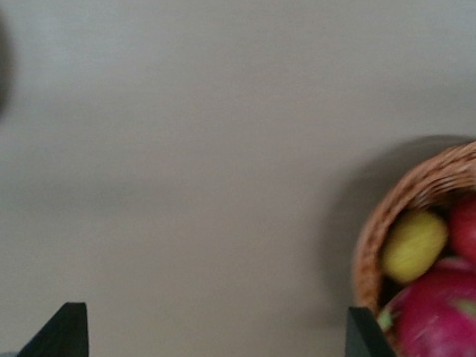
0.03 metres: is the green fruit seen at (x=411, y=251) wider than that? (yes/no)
Yes.
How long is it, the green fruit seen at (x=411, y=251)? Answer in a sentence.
My estimate is 0.069 metres.
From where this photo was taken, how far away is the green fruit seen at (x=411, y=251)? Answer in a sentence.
It's about 0.383 metres away.
